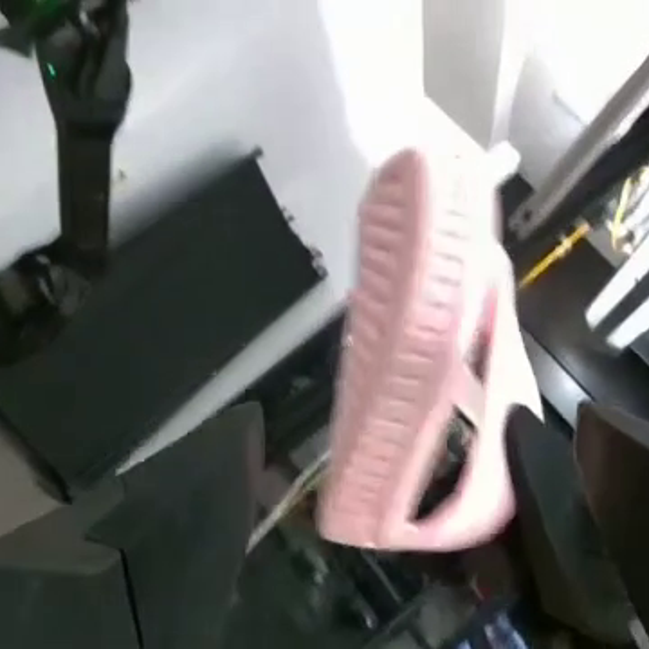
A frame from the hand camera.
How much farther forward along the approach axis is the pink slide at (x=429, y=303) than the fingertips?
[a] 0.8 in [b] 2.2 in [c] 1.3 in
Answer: a
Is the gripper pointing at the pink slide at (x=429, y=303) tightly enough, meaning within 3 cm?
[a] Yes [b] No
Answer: a
